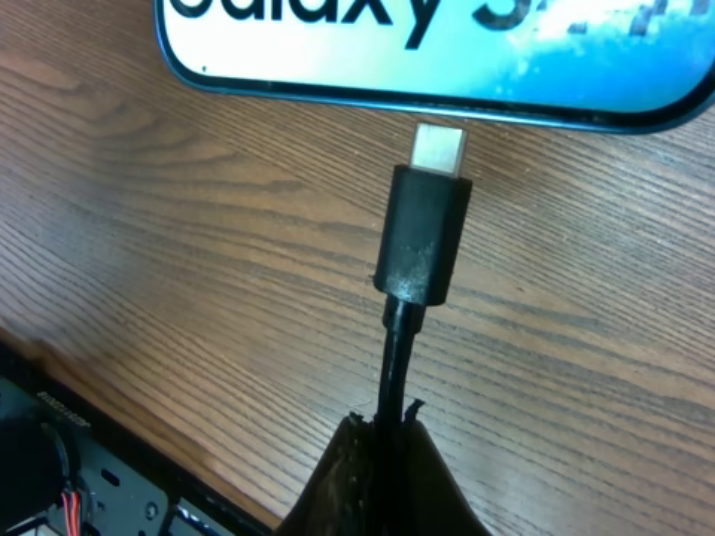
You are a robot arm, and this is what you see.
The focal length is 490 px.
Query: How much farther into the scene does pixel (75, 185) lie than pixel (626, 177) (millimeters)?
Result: 126mm
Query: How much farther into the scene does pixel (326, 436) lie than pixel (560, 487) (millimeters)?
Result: 47mm
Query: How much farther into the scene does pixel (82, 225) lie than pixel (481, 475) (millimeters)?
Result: 92mm
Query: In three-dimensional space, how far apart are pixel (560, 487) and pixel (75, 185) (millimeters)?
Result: 361mm
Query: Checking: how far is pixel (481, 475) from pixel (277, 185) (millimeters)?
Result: 200mm
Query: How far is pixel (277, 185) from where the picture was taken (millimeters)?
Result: 290mm
